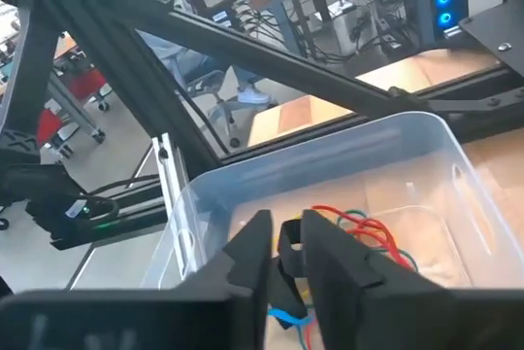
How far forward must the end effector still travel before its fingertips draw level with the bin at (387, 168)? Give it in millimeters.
171 mm in the pointing direction.
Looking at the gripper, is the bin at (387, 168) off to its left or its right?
Confirmed: right.
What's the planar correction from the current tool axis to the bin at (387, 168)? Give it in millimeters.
The gripper should go 104 mm to the right and 40 mm down.
